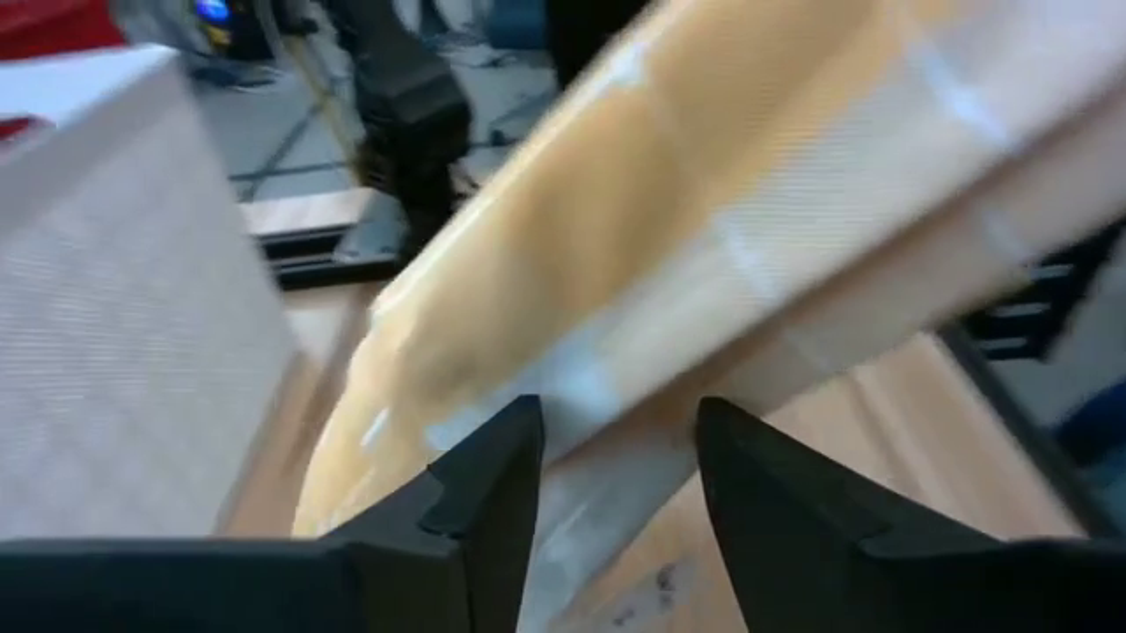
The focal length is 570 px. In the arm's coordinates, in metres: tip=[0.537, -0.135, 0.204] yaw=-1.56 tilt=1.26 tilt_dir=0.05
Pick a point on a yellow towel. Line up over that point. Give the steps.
Yellow towel: pixel (704, 229)
Spot straight below the gripper: (620, 421)
Error right in the image ≈ 0.016 m
Error up in the image ≈ 0.011 m
Image right, in the arm's axes = (cos(yaw), sin(yaw)) = (cos(-1.56), sin(-1.56)) = (0.011, -1.000)
Image up, in the arm's axes = (-sin(yaw), cos(yaw)) = (1.000, 0.011)
Move = error right · image right + error up · image up = 0.016 · (0.011, -1.000) + 0.011 · (1.000, 0.011) = (0.011, -0.016) m
New position = tip + move = (0.537, -0.135) + (0.011, -0.016) = (0.548, -0.151) m
Distance to move = √(0.011² + (-0.016)²) = 0.019 m
Lined up to begin with (within 0.02 m)? 0.019 < 0.02, so yes
